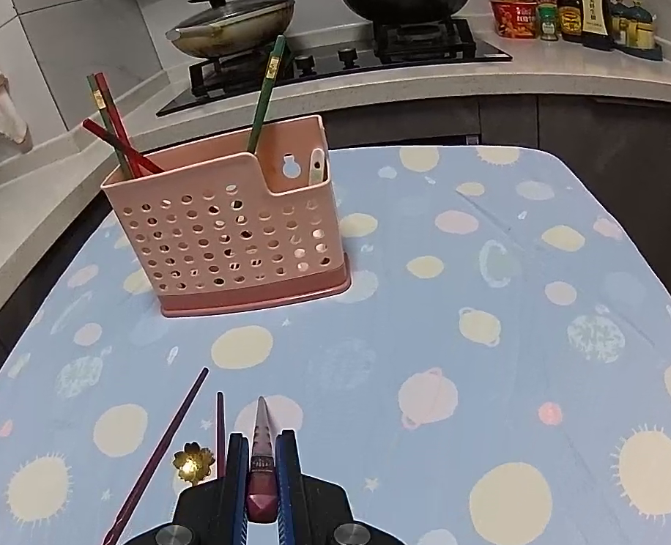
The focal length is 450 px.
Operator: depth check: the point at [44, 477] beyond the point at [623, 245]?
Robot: No
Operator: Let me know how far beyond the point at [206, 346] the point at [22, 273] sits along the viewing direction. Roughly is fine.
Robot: Roughly 0.14 metres
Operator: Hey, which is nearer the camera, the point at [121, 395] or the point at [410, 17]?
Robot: The point at [121, 395]
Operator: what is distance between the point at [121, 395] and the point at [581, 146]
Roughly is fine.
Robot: Roughly 0.90 metres
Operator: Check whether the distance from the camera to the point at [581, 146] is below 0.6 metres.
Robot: No
